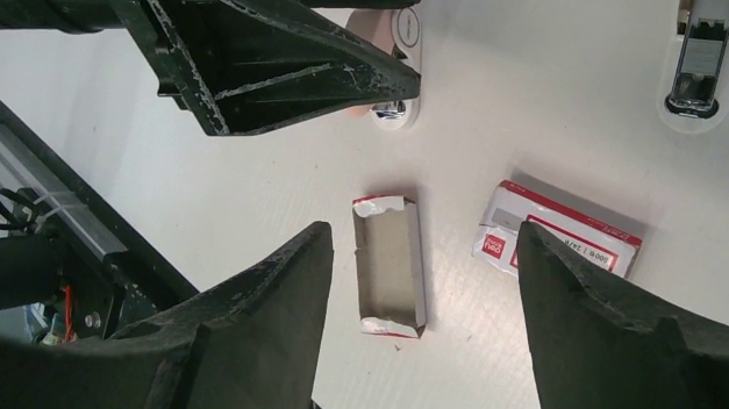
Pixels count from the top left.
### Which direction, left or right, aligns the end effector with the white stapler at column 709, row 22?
Right

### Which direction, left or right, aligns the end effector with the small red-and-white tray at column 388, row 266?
Left

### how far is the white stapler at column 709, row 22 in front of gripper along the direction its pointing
7.8 centimeters

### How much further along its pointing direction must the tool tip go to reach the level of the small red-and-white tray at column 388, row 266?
5.6 centimeters

